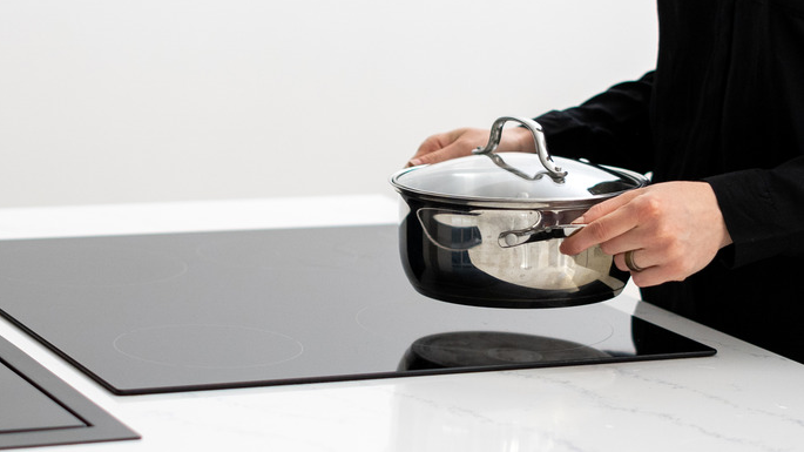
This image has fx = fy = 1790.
<question>The black glass cooktop at column 268, row 308 — depth? I need it in meters.</question>
<answer>Roughly 1.79 m.</answer>
<question>Could you tell me the width of the pot at column 506, row 227? I need it in meters.</question>
<answer>Roughly 0.22 m.</answer>
<question>Camera-to-glass lid at column 515, row 179 range? I need it in meters.</question>
<answer>Roughly 1.63 m.</answer>
<question>How long is the glass lid at column 515, row 179 physically? I need it in meters.</question>
<answer>Roughly 0.23 m.</answer>
<question>How long would a straight line from the glass lid at column 515, row 179 to the black glass cooktop at column 268, row 308 be? I need it in meters.</question>
<answer>Roughly 0.31 m.</answer>
